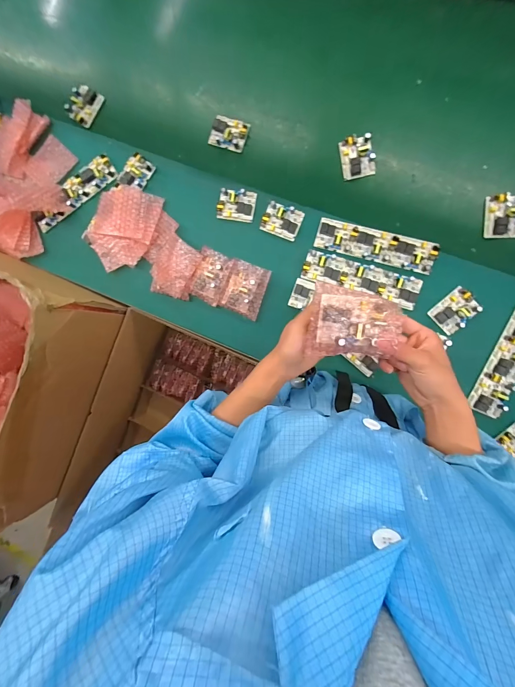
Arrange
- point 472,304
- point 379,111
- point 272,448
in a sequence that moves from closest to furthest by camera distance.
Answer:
1. point 272,448
2. point 472,304
3. point 379,111

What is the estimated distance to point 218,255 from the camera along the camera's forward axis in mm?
661

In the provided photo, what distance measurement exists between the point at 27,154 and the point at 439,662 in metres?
1.088

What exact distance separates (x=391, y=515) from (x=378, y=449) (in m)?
0.071

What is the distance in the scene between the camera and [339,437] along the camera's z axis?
30.2 cm

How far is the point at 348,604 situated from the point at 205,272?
1.994 feet

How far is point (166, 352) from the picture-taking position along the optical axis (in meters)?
0.959

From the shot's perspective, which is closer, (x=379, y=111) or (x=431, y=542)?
(x=431, y=542)

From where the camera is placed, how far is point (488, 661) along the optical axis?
17.4 cm

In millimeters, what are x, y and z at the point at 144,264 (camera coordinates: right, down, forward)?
(-271, -190, 729)

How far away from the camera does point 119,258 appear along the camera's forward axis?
72.1 centimetres

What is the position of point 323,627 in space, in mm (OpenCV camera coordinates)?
(35, 151, 161)

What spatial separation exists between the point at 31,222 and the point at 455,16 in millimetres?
1060

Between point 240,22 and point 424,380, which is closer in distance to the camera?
point 424,380

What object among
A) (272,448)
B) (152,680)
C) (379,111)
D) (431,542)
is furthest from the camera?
(379,111)

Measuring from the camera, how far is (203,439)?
396 mm

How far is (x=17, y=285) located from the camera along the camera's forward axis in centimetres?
53.9

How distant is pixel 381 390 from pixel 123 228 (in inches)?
26.59

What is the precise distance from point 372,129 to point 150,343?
30.74 inches

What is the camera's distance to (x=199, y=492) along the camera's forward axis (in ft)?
0.842

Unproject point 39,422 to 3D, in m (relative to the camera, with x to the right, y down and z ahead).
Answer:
(-0.459, 0.166, 0.637)

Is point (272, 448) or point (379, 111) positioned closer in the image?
point (272, 448)

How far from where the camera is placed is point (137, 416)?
1.010 metres
